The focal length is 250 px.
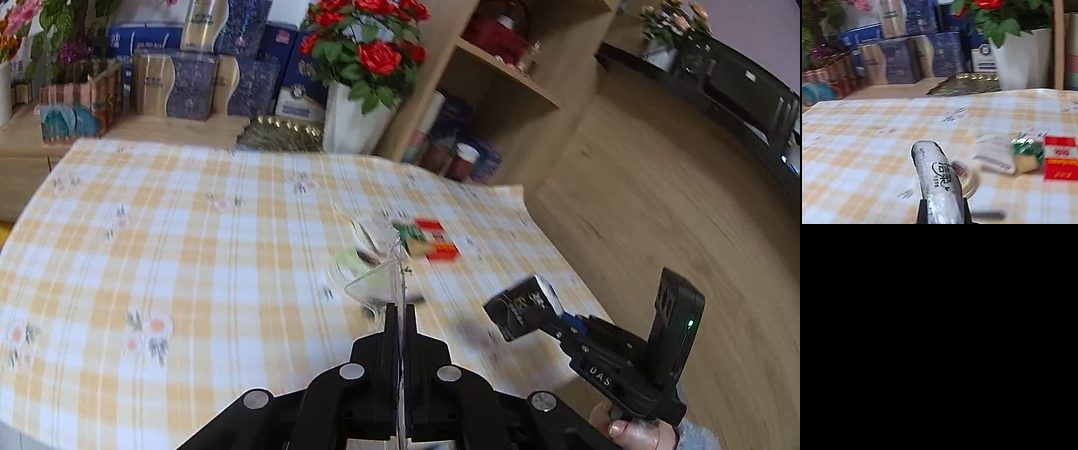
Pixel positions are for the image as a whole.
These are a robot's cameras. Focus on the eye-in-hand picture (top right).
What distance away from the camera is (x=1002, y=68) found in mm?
644

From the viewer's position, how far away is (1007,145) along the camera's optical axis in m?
0.411

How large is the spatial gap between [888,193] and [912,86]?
0.561 metres

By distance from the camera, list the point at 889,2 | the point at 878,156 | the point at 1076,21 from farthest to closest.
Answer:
the point at 889,2 → the point at 1076,21 → the point at 878,156

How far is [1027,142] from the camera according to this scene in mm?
384

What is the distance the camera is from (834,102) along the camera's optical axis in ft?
2.565

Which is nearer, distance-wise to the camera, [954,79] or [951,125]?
[951,125]

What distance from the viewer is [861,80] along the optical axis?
1.040m

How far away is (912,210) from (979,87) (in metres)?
0.520

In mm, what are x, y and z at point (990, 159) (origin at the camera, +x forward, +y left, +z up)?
(370, -75, -69)

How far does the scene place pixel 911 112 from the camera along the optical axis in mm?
614

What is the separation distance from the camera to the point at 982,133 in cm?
47.6

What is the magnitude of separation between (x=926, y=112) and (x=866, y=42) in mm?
527

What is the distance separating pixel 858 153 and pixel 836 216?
0.166 m

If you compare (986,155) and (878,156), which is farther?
(878,156)

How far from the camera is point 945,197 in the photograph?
0.324 feet

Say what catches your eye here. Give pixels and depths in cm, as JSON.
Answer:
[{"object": "round lid", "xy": [967, 176], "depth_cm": 34.7}, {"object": "red box", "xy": [1062, 159], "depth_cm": 33.6}, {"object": "green wrapper", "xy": [1026, 148], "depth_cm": 37.0}, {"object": "white wrapper", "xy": [993, 156], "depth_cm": 37.6}, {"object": "silvery wrapped roll", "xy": [939, 186], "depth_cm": 10.3}]

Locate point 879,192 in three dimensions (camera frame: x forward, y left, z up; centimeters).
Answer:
(36.4, 9.2, -12.2)
